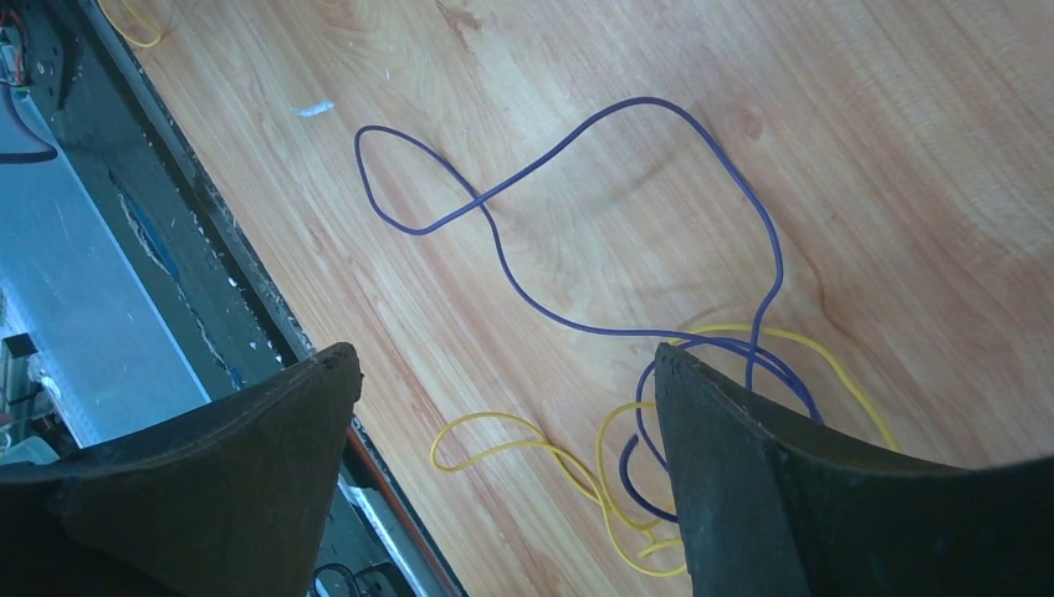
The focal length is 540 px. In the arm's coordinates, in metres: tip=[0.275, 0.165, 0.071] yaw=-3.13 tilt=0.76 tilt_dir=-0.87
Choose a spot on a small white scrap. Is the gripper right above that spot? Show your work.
Small white scrap: pixel (323, 106)
Going straight down, the gripper lands at: (594, 298)
Offset right in the picture: about -0.143 m
Offset up in the picture: about 0.072 m
Picture right, in the arm's axes = (cos(yaw), sin(yaw)) = (cos(-3.13), sin(-3.13)) = (-1.000, -0.012)
Picture up, in the arm's axes = (-sin(yaw), cos(yaw)) = (0.012, -1.000)
Move = offset right * picture right + offset up * picture up = -0.143 * (-1.000, -0.012) + 0.072 * (0.012, -1.000) = (0.144, -0.070) m
Target = tip + move = (0.275, 0.165) + (0.144, -0.070) = (0.419, 0.095) m
Distance to move = sqrt(0.144^2 + (-0.070)^2) = 0.160 m
Lined up (within 0.02 m)? 0.160 >= 0.02, so no
